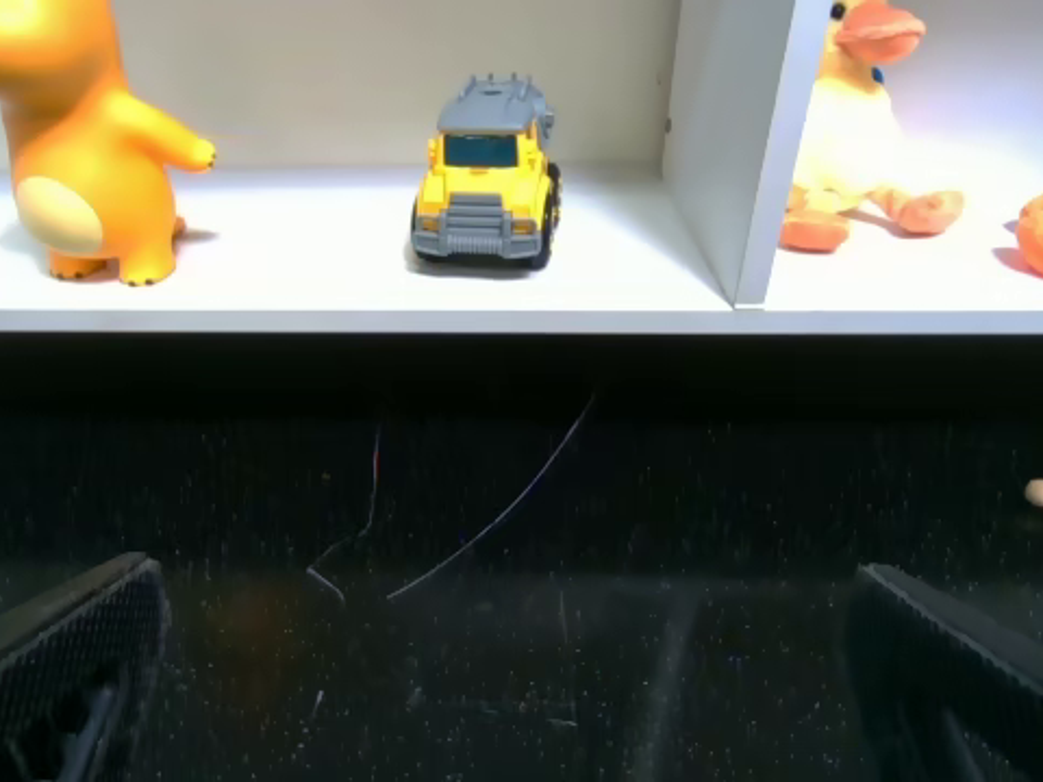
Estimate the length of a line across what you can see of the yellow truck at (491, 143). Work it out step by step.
Actual size ≈ 8.3 cm
Endpoints: (482, 257), (497, 78)
Size in pixels = √((497 − 482)² + (257 − 78)²) = 180 px
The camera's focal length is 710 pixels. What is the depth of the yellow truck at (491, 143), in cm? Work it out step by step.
Depth = focal length × actual size ÷ size in pixels = 710 × 8.3 ÷ 180 = 32.7 cm
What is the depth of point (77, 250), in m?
0.317
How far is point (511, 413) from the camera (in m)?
0.400
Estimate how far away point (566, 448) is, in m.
0.373
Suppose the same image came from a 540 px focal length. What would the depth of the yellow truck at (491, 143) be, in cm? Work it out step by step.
Depth = focal length × actual size ÷ size in pixels = 540 × 8.3 ÷ 180 = 24.9 cm
